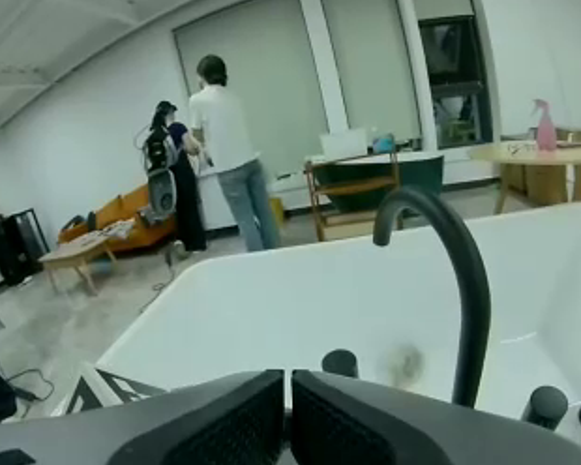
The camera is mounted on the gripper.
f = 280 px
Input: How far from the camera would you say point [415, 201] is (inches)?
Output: It's about 9.9 inches away.
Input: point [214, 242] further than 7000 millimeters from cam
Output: nope
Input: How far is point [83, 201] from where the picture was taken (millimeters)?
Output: Approximately 3650 millimeters.
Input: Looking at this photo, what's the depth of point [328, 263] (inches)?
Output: About 35.8 inches.
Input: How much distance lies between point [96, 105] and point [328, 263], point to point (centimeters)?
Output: Close to 387.7 centimeters.
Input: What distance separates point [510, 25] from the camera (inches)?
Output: That's 81.9 inches.
